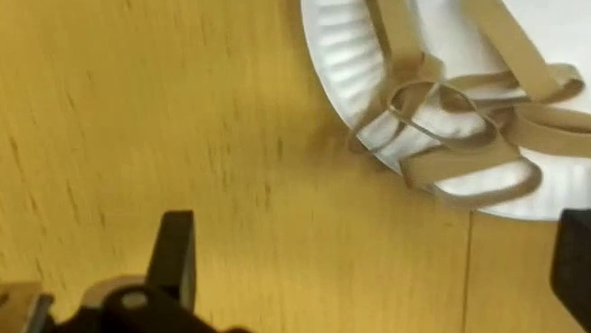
Looking through the camera, the spot at (234,20) is about thirty-one centimetres away.
The spot at (320,287) is at a depth of forty centimetres.
In camera coordinates, the spot at (176,149) has a depth of thirty-six centimetres.
Depth comparison of the spot at (243,153) and the spot at (397,317): the farther is the spot at (397,317).
The Euclidean distance from the spot at (279,15) to the spot at (320,287) measures seventeen centimetres.
